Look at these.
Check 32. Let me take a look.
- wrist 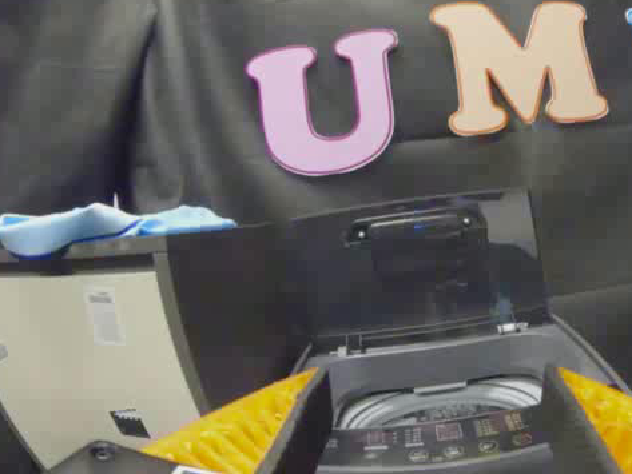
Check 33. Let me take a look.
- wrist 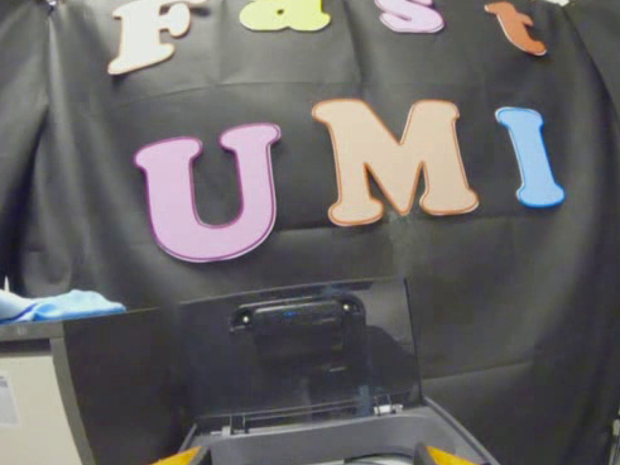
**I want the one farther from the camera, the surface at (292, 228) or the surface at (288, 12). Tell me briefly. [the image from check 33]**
Probably the surface at (288, 12).

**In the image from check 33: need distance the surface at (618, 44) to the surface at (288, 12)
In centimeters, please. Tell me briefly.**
My estimate is 100.1 cm.

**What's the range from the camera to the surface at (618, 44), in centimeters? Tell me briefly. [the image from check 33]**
Close to 89.2 cm.

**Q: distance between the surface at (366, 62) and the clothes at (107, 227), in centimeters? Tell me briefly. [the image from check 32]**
roughly 61.3 cm

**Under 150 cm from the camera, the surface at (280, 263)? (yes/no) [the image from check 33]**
Yes

